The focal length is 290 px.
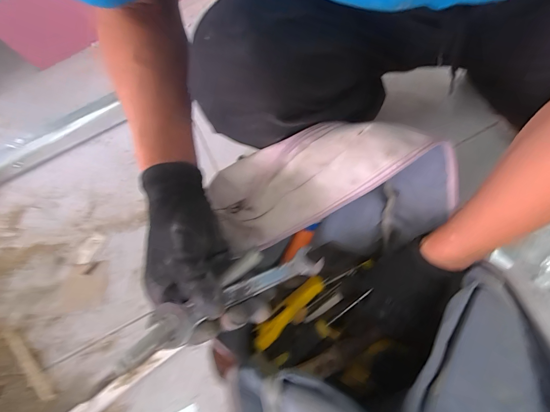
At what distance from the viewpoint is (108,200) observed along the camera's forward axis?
59.5 cm

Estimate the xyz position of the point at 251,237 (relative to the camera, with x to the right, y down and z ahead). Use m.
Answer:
(-0.025, 0.034, 0.318)

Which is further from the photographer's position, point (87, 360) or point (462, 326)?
point (87, 360)

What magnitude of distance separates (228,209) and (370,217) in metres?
0.165

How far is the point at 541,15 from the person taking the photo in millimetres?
264

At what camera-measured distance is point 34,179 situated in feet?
2.038

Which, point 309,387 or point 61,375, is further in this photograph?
point 61,375

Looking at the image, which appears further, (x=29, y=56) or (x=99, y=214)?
(x=29, y=56)

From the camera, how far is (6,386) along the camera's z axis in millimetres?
473

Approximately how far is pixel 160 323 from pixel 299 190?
0.547 ft

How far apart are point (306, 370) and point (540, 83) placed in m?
0.419

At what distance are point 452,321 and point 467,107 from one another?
1.508ft

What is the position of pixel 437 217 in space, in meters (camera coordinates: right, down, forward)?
(0.175, 0.012, 0.306)

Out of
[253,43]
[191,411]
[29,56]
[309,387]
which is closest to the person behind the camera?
[253,43]

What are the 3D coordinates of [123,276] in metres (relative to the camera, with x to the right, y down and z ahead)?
(-0.274, 0.127, 0.537)

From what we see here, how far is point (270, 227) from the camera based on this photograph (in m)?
0.307

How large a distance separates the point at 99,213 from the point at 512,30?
0.689 m

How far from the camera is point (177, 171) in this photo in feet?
0.902

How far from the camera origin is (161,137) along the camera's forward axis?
269 millimetres

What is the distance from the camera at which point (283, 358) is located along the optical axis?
1.320 feet

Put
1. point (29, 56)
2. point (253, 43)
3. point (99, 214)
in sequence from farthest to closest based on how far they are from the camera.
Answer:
point (29, 56)
point (99, 214)
point (253, 43)

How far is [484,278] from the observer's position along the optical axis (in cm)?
26.0

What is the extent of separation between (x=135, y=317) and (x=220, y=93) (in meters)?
0.437
